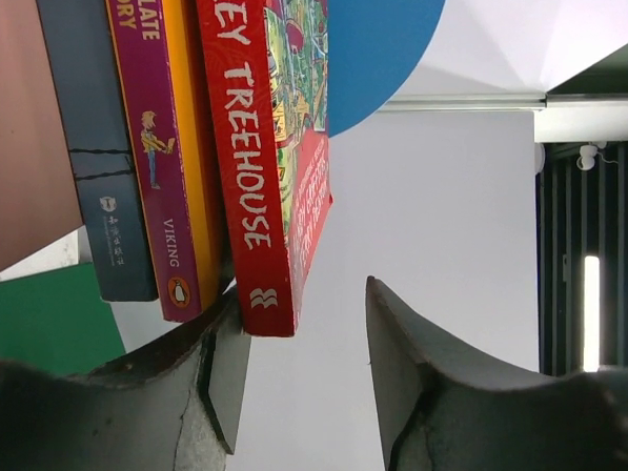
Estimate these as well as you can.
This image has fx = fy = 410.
Straight-line distance, point (296, 57) to the Treehouse book at pixel (269, 167): 2in.
The 3D distance between point (475, 78) and point (112, 273) comes to 31in.
From the lens, the Treehouse book at pixel (269, 167) is about 4in away.
